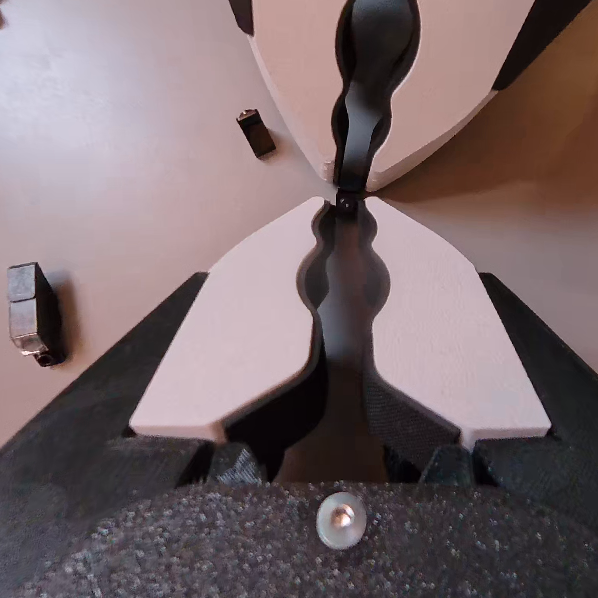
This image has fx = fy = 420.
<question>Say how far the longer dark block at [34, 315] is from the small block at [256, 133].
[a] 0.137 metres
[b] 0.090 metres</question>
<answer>[b]</answer>
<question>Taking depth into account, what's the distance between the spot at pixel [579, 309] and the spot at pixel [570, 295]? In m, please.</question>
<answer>0.006 metres</answer>
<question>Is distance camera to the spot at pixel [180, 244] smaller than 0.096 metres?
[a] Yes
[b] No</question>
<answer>[b]</answer>
